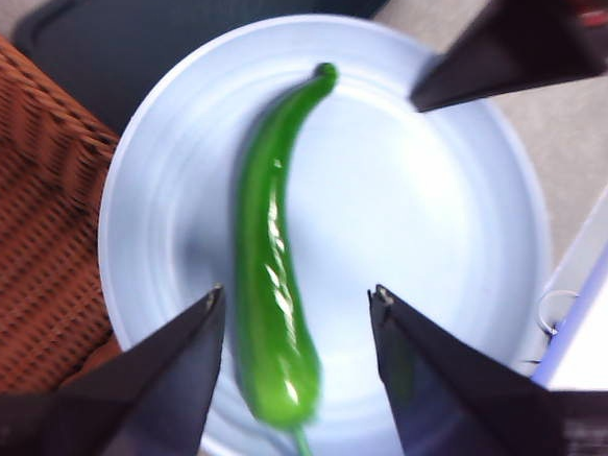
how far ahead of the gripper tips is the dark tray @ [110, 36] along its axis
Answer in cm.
about 24.2 centimetres
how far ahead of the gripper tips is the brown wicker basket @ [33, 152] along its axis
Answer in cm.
about 16.7 centimetres
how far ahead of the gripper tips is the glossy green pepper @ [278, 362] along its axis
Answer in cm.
about 5.0 centimetres
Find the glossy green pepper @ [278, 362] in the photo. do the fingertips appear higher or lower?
higher
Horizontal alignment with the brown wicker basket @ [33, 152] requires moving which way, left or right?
left
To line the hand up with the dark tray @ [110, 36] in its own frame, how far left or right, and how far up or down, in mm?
left 134 millimetres / up 67 millimetres
